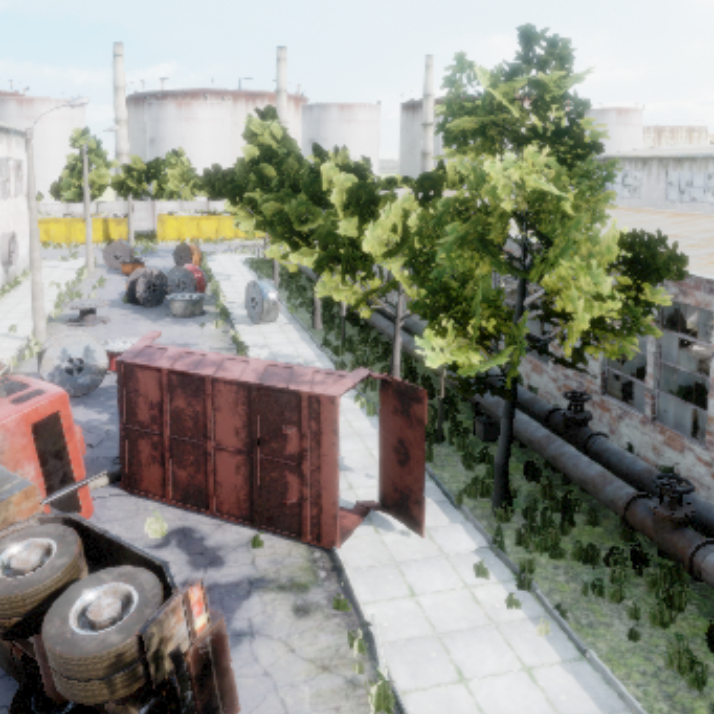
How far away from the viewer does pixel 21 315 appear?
33153 mm

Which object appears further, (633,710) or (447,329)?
(447,329)

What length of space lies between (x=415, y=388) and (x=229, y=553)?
482 centimetres

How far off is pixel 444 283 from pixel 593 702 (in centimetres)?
739

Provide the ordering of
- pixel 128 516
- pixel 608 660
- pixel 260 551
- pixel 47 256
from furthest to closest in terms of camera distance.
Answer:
1. pixel 47 256
2. pixel 128 516
3. pixel 260 551
4. pixel 608 660

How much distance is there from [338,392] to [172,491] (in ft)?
15.9

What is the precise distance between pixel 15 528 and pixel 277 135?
42.8 metres

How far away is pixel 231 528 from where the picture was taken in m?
14.5

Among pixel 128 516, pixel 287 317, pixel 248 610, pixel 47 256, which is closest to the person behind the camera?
pixel 248 610

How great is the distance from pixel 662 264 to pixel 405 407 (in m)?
5.63

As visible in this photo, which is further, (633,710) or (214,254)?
(214,254)

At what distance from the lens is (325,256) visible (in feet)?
62.2

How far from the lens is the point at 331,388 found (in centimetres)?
1328

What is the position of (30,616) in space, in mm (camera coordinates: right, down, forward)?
(-3789, 2913, 8146)

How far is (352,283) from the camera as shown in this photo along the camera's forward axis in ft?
67.6

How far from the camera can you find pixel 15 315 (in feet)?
109

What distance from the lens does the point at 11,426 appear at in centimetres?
1185

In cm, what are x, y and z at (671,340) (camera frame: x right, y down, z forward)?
(934, -68, 2073)

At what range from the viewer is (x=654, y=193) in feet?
156

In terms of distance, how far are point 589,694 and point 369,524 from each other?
5.33 meters

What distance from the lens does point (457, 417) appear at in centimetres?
1969

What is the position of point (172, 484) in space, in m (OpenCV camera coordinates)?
(-4.08, 2.68, 15.19)

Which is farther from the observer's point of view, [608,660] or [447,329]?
[447,329]
